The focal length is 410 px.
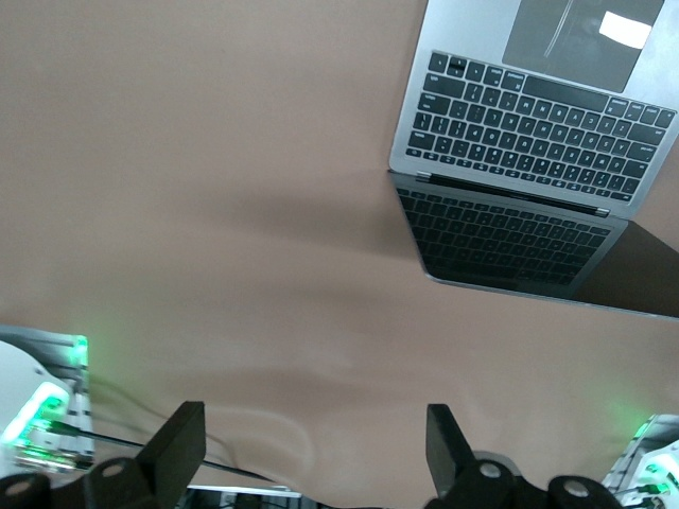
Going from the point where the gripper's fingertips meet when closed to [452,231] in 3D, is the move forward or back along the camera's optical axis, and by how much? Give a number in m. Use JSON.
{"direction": "forward", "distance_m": 0.178}

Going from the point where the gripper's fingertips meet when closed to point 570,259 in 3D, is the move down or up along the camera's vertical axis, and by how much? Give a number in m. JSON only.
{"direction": "up", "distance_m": 0.062}

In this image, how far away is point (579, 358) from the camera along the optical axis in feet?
1.865

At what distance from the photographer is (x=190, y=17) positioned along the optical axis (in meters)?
0.366

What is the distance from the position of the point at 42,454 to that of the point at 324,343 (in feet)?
1.323

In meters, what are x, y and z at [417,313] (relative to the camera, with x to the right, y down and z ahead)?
(0.094, 0.068, 0.517)

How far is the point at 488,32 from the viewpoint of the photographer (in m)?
0.385

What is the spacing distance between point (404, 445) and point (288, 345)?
25.5 centimetres

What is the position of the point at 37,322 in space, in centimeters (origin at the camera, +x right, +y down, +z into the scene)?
(-36.6, 7.6, 48.8)

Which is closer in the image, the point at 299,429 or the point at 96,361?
the point at 96,361

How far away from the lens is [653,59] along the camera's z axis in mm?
407

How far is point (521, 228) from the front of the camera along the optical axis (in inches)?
15.03

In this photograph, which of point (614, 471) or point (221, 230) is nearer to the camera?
point (221, 230)

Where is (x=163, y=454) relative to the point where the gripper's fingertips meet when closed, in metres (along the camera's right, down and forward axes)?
(-0.041, -0.006, -0.048)

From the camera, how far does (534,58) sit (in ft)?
1.302

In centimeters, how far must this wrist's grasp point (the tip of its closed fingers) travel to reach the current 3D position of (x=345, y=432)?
46.9

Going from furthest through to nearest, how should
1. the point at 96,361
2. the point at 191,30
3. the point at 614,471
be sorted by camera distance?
1. the point at 614,471
2. the point at 96,361
3. the point at 191,30

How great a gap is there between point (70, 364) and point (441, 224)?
0.488 metres

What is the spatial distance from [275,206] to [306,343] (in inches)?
7.20

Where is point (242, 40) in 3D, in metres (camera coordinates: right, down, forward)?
(-0.093, -0.202, 0.377)

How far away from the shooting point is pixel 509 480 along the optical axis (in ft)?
0.337

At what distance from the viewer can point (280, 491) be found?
639 mm

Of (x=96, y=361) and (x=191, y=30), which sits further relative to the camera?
(x=96, y=361)

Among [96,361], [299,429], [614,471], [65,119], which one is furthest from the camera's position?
[614,471]

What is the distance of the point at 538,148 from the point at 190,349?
1.541 feet

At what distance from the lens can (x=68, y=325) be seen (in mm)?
492

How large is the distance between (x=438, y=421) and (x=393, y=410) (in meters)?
0.478
